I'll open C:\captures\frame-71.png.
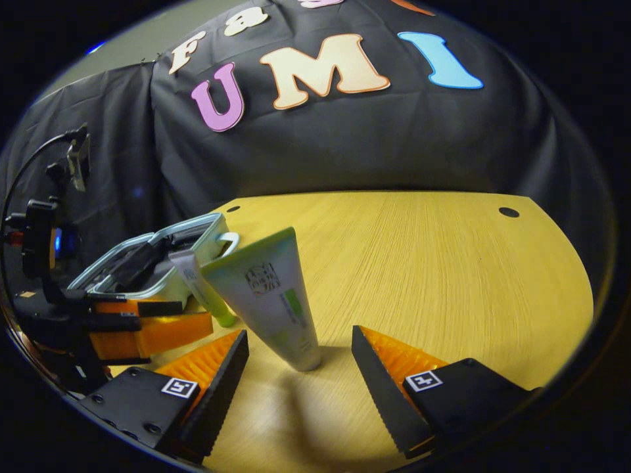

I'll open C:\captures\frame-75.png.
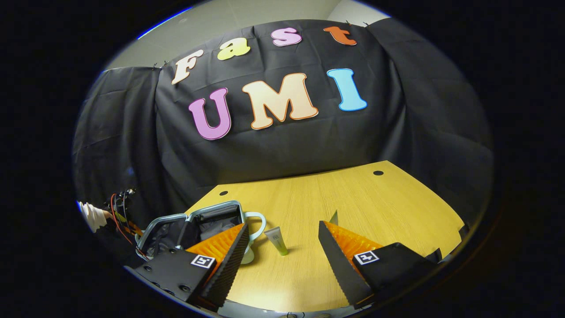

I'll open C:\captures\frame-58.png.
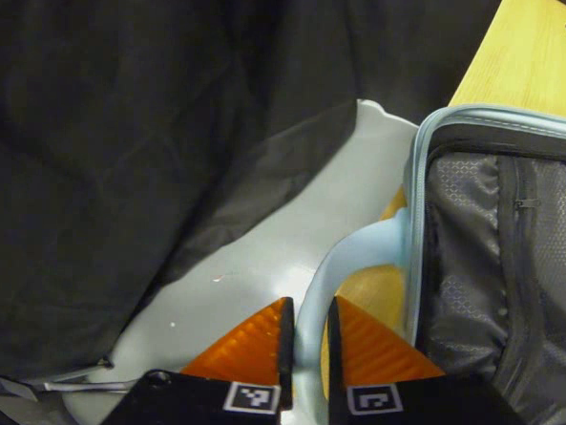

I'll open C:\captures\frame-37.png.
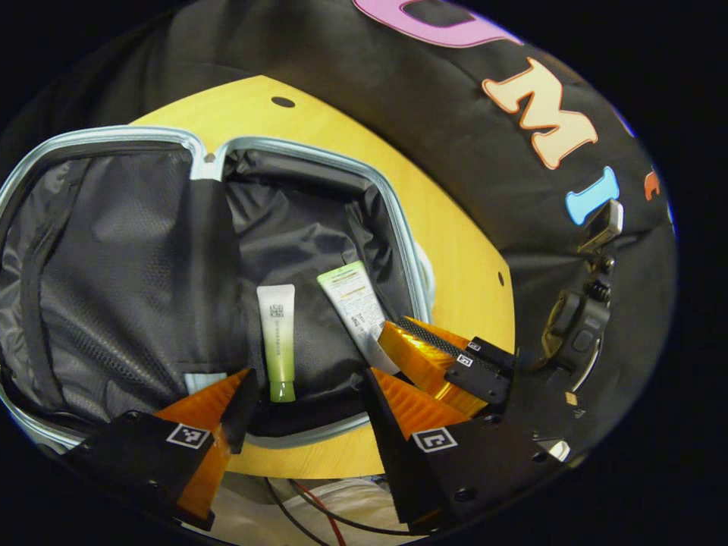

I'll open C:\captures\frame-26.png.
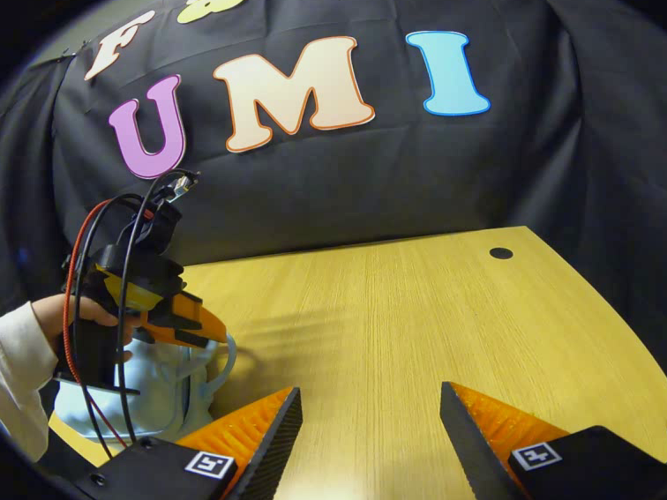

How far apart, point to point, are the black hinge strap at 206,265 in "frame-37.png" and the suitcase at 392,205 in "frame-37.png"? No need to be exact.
23 centimetres
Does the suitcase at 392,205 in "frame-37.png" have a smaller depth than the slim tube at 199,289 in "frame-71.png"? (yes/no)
no
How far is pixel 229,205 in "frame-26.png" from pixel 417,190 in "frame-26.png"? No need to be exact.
49 centimetres
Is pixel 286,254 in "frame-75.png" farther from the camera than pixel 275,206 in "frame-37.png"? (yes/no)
yes
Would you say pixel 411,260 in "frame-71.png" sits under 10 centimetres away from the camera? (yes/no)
no
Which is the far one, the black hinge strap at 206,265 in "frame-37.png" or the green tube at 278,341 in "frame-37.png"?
the green tube
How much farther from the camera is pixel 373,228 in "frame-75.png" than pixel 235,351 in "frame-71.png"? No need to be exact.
21 centimetres
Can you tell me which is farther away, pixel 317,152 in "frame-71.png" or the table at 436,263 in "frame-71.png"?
pixel 317,152 in "frame-71.png"
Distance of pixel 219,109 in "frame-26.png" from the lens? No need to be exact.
59 centimetres
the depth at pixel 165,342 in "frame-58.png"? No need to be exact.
105 centimetres
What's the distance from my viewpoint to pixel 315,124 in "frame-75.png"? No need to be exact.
70 centimetres
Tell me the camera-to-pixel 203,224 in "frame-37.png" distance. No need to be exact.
14 centimetres
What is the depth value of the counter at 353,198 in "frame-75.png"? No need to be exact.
49 centimetres
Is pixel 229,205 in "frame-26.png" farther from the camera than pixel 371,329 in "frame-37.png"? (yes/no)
yes
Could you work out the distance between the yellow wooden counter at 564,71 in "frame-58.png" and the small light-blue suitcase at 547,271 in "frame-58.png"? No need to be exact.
27 centimetres
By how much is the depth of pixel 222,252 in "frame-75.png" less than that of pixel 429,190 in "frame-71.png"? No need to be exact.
47 centimetres
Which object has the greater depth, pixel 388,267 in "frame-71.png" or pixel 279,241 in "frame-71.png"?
pixel 388,267 in "frame-71.png"
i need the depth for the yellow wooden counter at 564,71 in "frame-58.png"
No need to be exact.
19 centimetres
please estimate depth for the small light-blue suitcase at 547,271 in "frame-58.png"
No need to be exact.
13 centimetres
